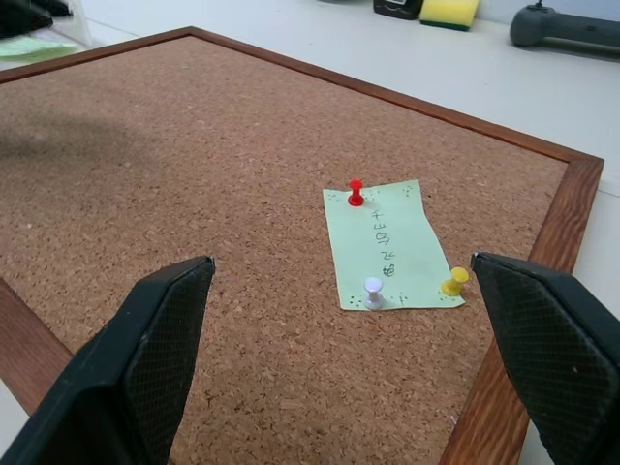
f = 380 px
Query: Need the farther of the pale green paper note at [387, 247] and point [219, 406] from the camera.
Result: The pale green paper note at [387, 247].
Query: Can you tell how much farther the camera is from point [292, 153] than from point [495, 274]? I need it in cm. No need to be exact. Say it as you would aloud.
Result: Fourteen centimetres.
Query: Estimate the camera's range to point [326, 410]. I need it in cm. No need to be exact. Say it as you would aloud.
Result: Twelve centimetres.
